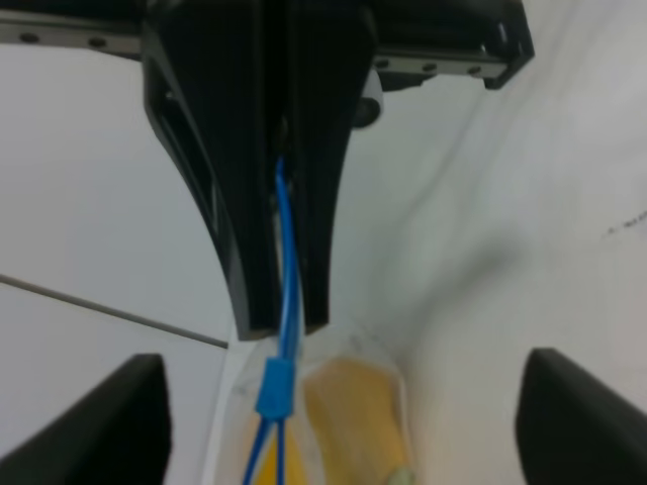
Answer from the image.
**Question:** Depth reading at the point at (404,37) (m)?
**Answer:** 0.162 m

**Question:** Let me check the distance from the point at (594,114) to the point at (392,330). Use m.
**Answer:** 0.136 m

**Question:** Measure the straight-line distance from the point at (294,124) to the point at (608,26). Use m.
**Answer:** 0.186 m

